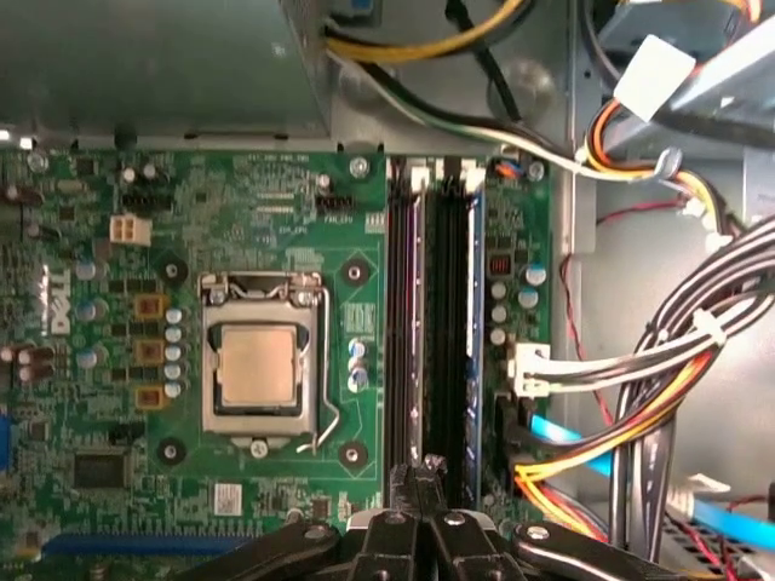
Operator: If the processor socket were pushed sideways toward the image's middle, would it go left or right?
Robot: right
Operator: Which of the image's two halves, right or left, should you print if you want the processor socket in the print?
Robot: left
